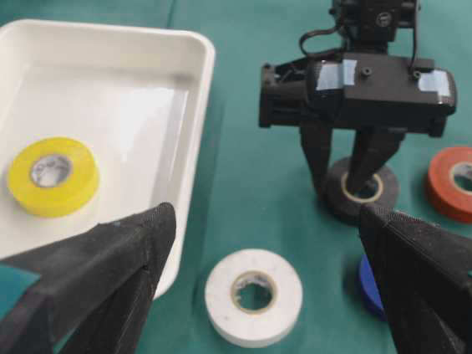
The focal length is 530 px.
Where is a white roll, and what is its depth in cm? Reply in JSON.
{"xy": [247, 328], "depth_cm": 40.0}
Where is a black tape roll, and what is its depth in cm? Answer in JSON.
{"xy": [344, 205], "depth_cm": 46.3}
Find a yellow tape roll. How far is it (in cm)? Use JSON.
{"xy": [53, 176], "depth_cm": 46.9}
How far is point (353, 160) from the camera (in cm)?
43.7
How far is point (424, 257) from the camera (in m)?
0.111
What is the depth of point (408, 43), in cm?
60.0
